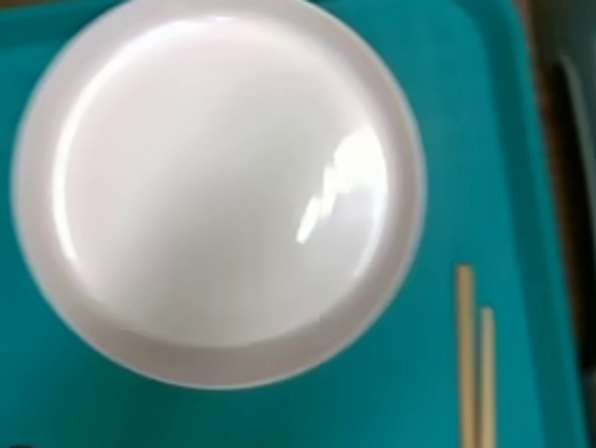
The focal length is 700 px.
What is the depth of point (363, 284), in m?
0.333
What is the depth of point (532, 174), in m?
0.335
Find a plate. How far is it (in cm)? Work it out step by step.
Pixel: (217, 174)
Opposite edges: (13, 184), (423, 184)
Apparent size = 423 - 13 = 410 px
Physical size: about 18.8 cm
Depth = focal length * physical size / apparent size = 700 * 18.8 / 410 = 32.1 cm
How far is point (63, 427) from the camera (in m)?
0.337
